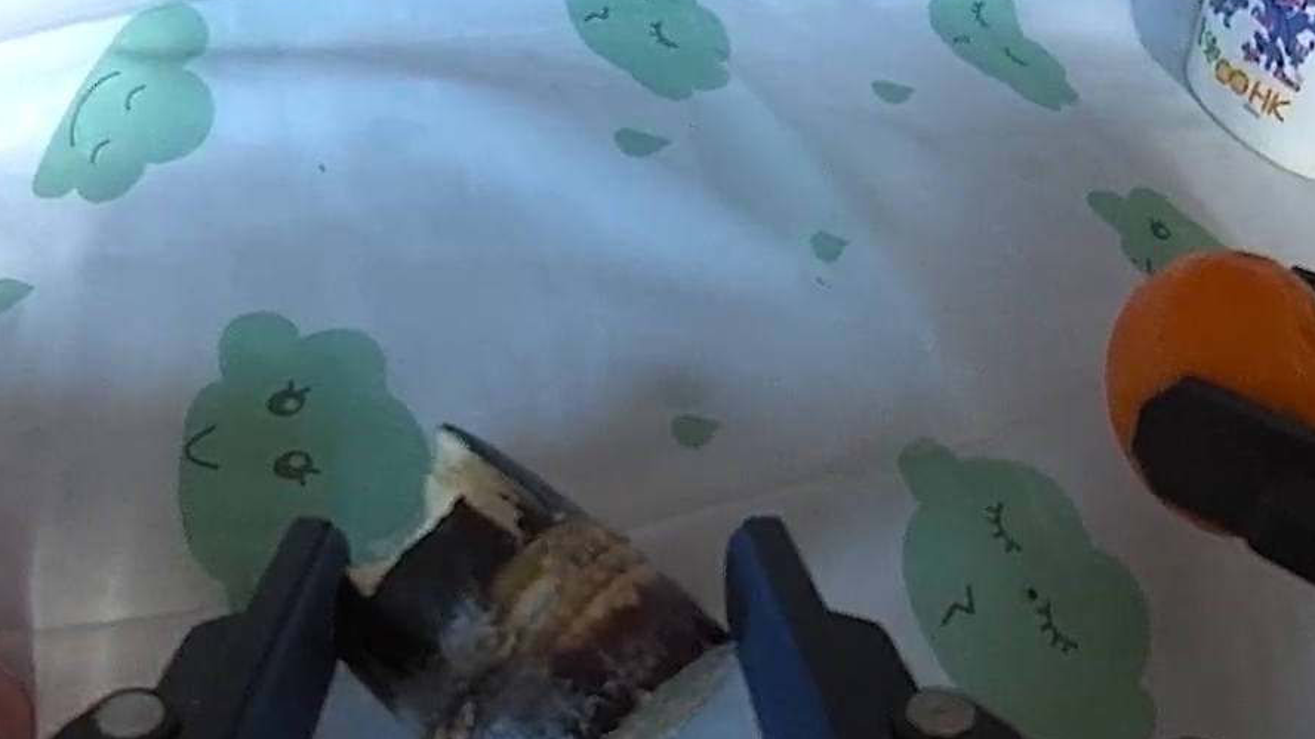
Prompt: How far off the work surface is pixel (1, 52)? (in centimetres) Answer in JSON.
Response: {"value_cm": 1.6}

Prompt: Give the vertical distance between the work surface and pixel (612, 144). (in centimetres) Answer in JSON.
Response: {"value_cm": 0.0}

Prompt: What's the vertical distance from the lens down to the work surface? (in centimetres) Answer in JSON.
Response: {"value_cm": 13.0}

